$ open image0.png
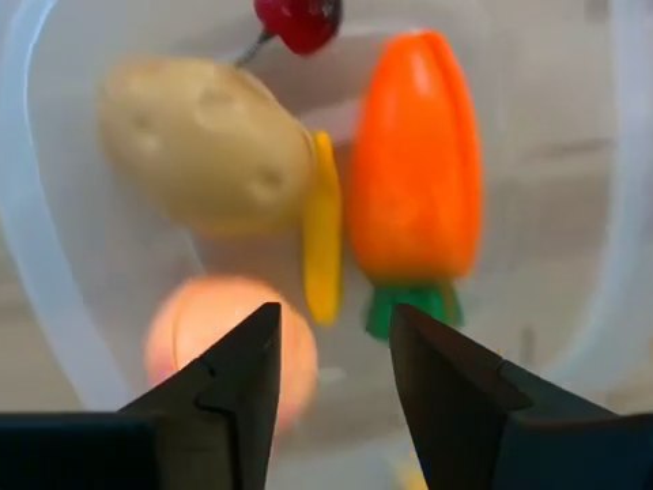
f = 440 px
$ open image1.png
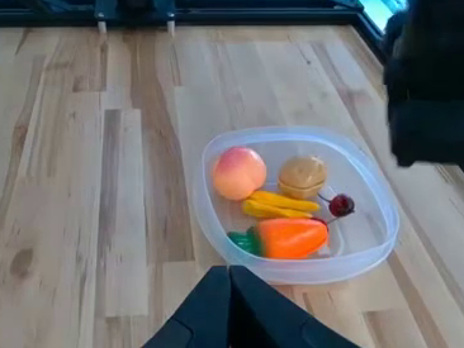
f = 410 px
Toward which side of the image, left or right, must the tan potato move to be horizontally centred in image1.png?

Left

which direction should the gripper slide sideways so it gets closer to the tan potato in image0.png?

Left

